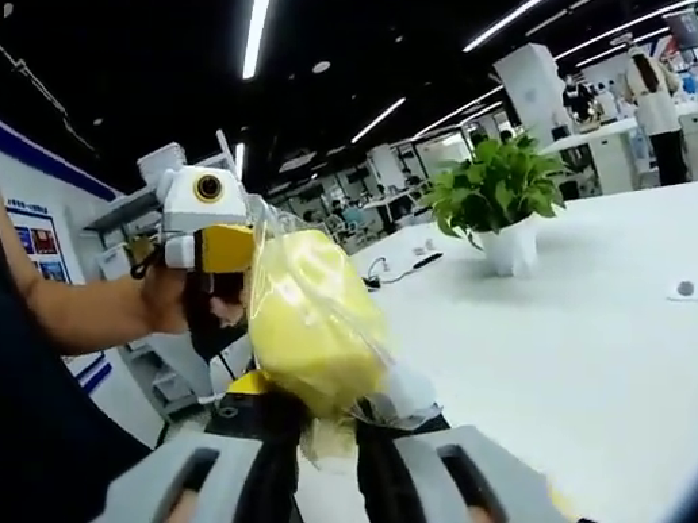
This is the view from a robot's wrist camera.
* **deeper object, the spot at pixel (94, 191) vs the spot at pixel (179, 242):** the spot at pixel (94, 191)
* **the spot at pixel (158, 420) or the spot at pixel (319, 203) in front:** the spot at pixel (158, 420)
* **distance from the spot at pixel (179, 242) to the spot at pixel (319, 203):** 6.13 meters
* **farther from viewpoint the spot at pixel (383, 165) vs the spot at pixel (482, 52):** the spot at pixel (383, 165)
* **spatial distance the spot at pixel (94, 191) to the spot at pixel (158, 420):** 2.42 meters
